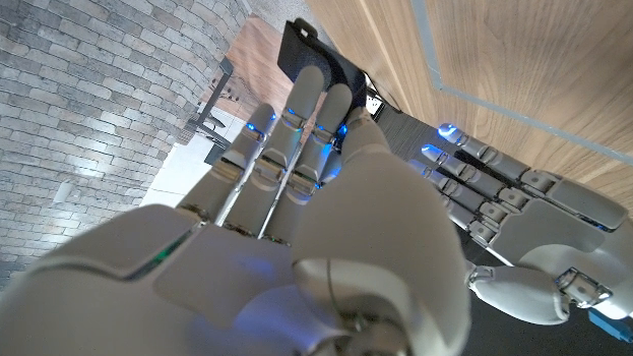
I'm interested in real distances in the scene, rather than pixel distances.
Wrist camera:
As the crow flies, pixel column 382, row 33 to pixel column 112, row 129 is 49.4 centimeters.
Pixel column 112, row 129 is at a depth of 40.2 centimeters.
From the camera's viewpoint, the farther of pixel column 498, row 295 and pixel column 406, row 35 is pixel column 406, row 35.
